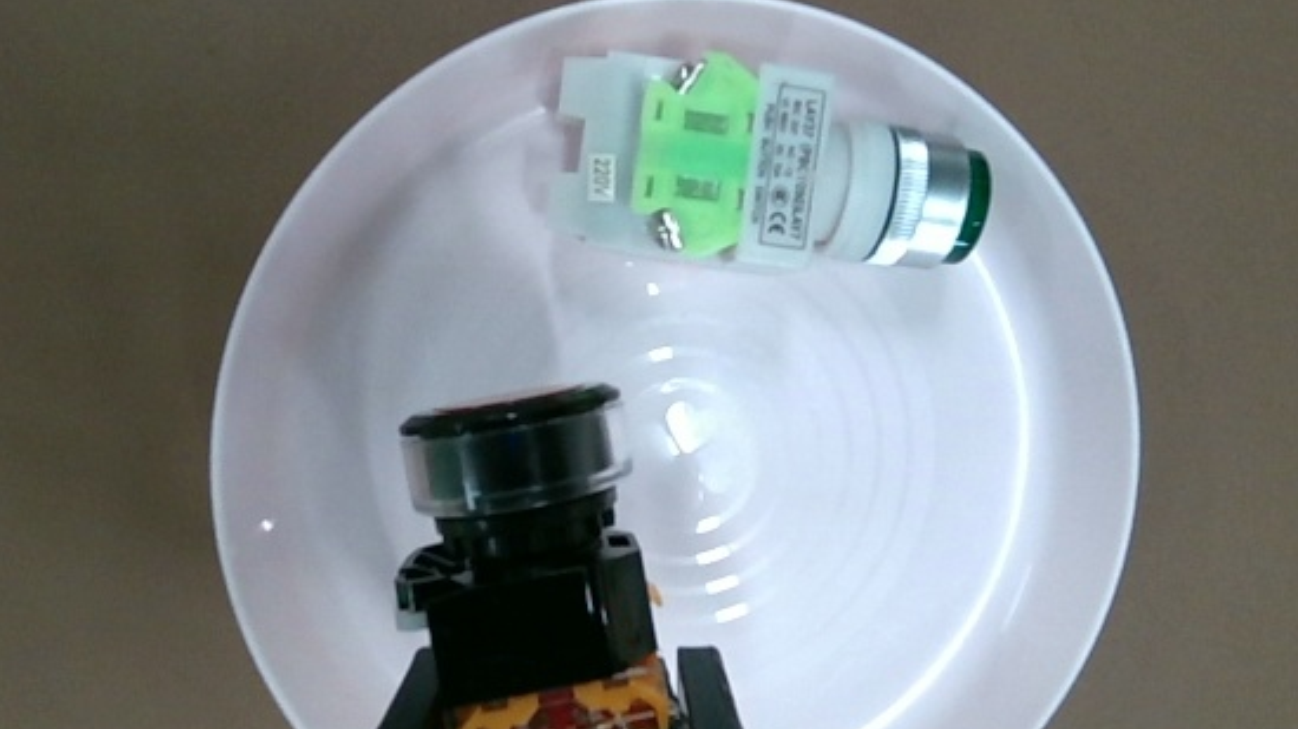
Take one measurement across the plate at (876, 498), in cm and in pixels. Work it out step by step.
Real size ≈ 18.1 cm
Edges: (230, 341), (1135, 426)
Apparent size = √((1135 - 230)² + (426 - 341)²) = 909 px
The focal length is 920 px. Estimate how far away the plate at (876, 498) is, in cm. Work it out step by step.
Depth = focal length · real size / apparent size = 920 · 18.1 / 909 = 18.3 cm
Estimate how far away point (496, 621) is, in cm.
13.0
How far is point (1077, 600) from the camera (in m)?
0.194
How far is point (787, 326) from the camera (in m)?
0.195
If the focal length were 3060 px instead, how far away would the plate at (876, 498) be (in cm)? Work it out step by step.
Depth = focal length · real size / apparent size = 3060 · 18.1 / 909 = 60.9 cm
